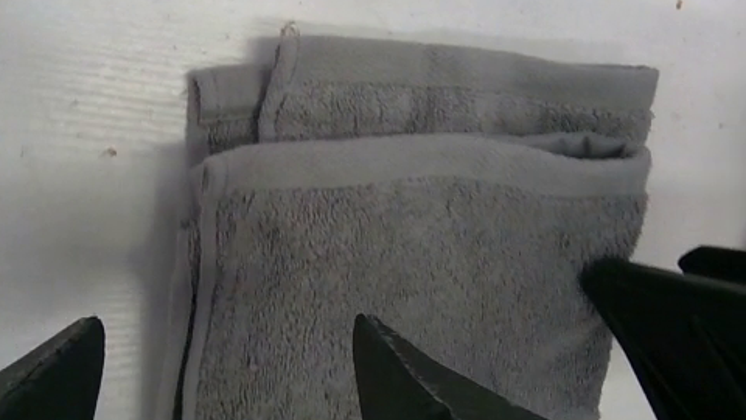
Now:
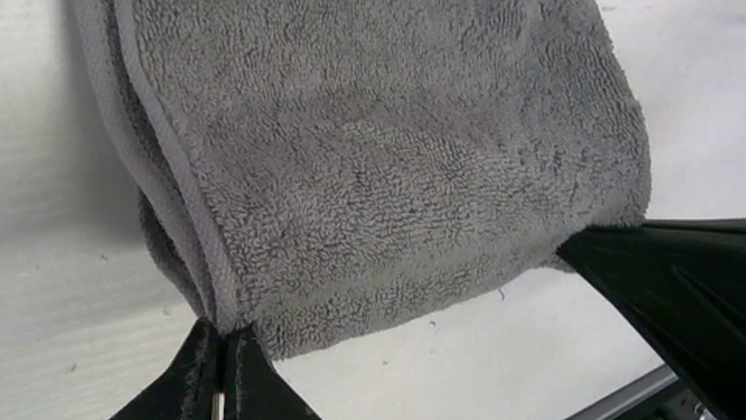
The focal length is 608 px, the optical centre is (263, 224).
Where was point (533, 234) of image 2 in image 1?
out of view
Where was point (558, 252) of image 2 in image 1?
out of view
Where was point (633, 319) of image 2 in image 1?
out of view
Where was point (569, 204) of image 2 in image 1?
out of view
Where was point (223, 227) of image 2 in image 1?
out of view
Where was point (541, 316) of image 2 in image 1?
out of view
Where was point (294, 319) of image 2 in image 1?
out of view
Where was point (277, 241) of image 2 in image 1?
out of view
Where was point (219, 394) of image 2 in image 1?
on the gripper
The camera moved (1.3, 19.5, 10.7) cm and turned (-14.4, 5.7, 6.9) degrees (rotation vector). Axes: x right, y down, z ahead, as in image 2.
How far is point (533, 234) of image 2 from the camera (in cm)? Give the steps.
In image 1: out of view, so can't triangulate
Estimated depth ≈ 19.9 cm
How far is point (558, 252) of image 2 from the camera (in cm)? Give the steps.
In image 1: out of view, so can't triangulate
Estimated depth ≈ 22.1 cm
